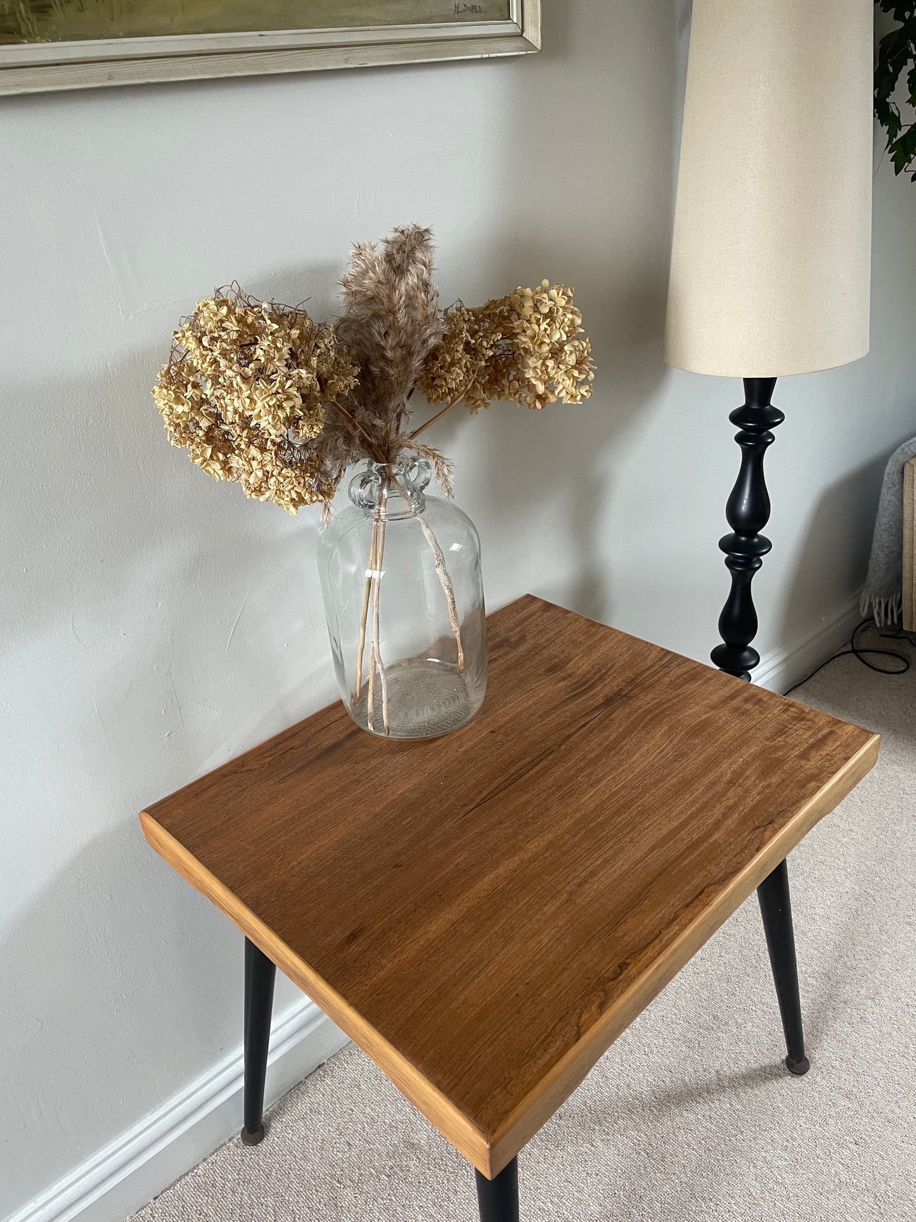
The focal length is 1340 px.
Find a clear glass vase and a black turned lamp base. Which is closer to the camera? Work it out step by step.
Clear glass vase: pixel (404, 605), depth: about 144.6 cm
Black turned lamp base: pixel (747, 527), depth: about 182.4 cm
Comparison: 144.6 < 182.4
Answer: clear glass vase
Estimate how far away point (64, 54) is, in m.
1.131
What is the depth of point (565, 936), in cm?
119.8
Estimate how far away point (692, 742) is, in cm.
141.9
